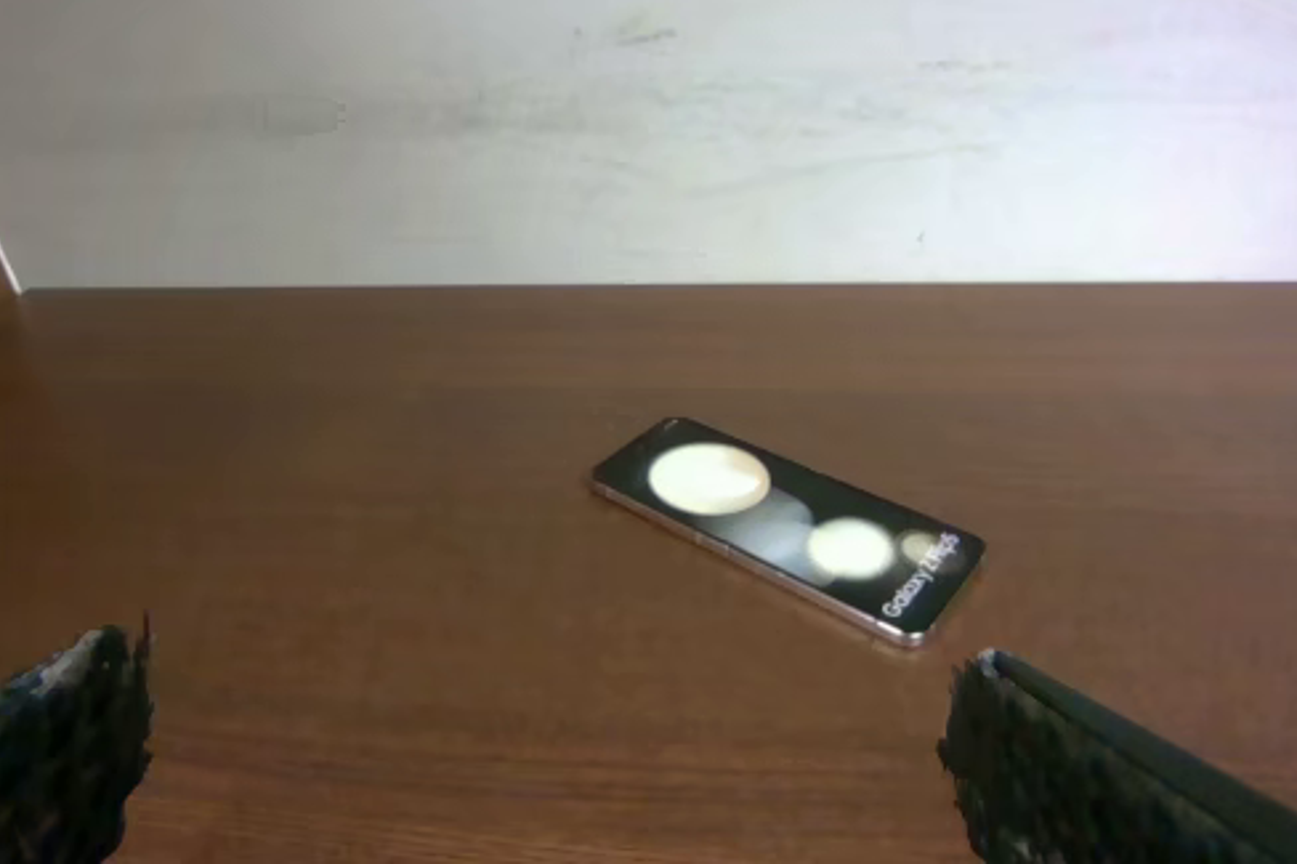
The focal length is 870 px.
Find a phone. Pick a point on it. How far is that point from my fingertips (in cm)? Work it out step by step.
Where the fingertips would meet: pixel (557, 692), depth ≈ 9.5 cm
Phone: pixel (788, 527), depth ≈ 37.8 cm
Forward = object depth − fingertip depth = 37.8 − 9.5 = 28.3 cm
Right of the fingertips ≈ 9.8 cm
Down from the fingertips ≈ 2.8 cm
Total distance = √(forward² + right² + down²) = √(28.3² + 9.8² + 2.8²) = 30.1 cm
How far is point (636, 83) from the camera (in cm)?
56.1
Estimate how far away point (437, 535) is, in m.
0.398
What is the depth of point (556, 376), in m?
0.523
